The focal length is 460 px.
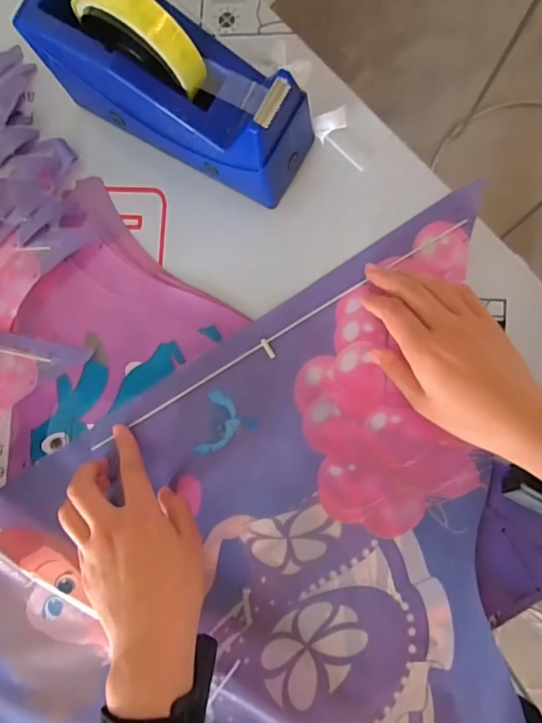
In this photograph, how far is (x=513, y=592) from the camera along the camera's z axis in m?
0.345

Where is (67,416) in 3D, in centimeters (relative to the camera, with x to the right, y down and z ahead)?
(-17.3, 4.7, 39.9)

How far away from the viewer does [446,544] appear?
1.163ft

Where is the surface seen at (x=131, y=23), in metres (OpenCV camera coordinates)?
(-0.085, -0.206, 0.284)

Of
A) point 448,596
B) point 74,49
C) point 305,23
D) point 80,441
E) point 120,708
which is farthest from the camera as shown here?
point 305,23

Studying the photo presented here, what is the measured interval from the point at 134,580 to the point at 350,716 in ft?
0.659

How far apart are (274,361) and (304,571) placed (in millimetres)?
169

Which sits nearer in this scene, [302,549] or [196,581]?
[196,581]

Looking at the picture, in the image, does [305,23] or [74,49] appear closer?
[74,49]

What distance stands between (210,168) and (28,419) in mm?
261

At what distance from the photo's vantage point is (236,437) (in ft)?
1.252

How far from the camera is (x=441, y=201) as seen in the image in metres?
0.375

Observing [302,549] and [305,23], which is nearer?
[302,549]

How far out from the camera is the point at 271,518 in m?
0.373

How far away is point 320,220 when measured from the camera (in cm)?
38.8

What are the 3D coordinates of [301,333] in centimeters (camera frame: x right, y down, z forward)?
(2.5, -2.3, 38.1)

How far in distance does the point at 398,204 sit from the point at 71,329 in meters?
0.292

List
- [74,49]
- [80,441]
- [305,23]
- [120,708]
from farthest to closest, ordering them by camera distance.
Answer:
[305,23]
[80,441]
[74,49]
[120,708]

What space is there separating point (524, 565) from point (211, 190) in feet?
1.291

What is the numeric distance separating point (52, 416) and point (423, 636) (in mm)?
348

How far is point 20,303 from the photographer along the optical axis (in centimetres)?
39.7

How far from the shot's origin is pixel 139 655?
282mm

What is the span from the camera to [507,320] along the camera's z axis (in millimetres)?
363
